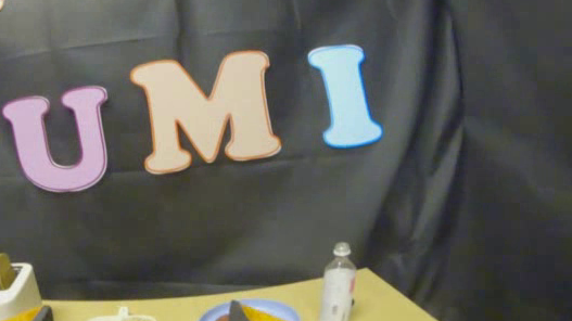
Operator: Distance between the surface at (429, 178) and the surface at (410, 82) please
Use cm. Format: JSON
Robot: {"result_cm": 32.0}
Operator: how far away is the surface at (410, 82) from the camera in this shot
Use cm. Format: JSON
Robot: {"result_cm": 100.7}
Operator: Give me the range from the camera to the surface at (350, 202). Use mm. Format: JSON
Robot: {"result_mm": 986}
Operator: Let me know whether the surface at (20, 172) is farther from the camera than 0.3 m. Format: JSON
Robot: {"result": true}
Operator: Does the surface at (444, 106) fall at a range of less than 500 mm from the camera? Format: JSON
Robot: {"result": false}
